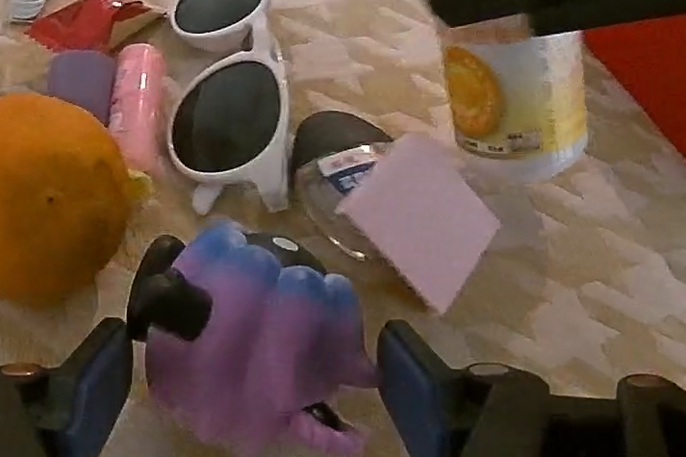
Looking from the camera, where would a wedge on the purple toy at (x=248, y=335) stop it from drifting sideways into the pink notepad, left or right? Right
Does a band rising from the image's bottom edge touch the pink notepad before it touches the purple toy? No
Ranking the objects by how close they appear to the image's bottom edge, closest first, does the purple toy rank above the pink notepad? Yes
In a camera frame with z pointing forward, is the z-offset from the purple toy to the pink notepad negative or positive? Positive
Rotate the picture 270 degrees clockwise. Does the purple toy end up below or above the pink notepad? Below
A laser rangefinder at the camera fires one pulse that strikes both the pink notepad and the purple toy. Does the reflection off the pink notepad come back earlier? No
